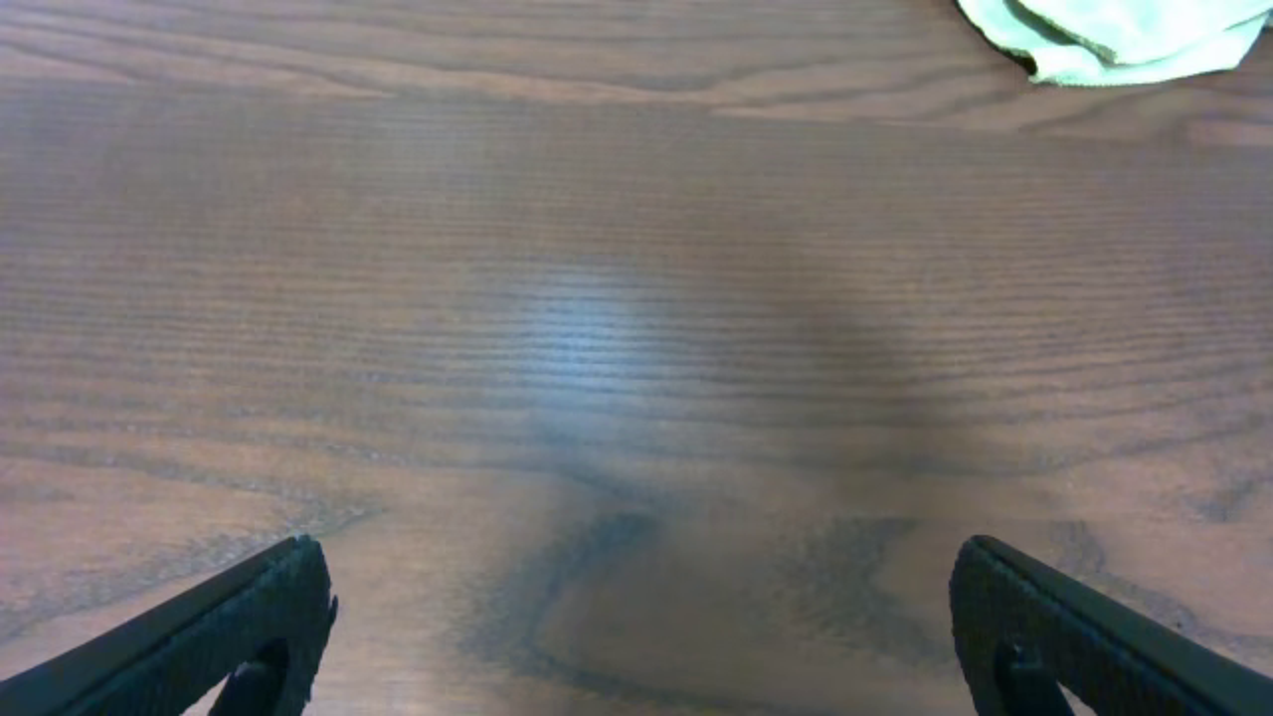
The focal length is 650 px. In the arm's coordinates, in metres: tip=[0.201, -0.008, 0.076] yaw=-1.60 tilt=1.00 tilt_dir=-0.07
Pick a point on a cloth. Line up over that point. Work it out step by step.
Cloth: pixel (1098, 42)
Where the gripper would land: (611, 668)
Gap right in the picture ≈ 0.230 m
Gap up in the picture ≈ 0.276 m
Picture right, in the arm's axes = (cos(yaw), sin(yaw)) = (cos(-1.60), sin(-1.60)) = (-0.029, -1.000)
Picture up, in the arm's axes = (-sin(yaw), cos(yaw)) = (1.000, -0.029)
Move = gap right × picture right + gap up × picture up = 0.230 × (-0.029, -1.000) + 0.276 × (1.000, -0.029) = (0.269, -0.238) m
Goal = tip + move = (0.201, -0.008) + (0.269, -0.238) = (0.470, -0.246) m
Length of the move = √(0.269² + (-0.238)²) = 0.359 m
Lined up already (within 0.02 m)? 0.359 ≥ 0.02, so no
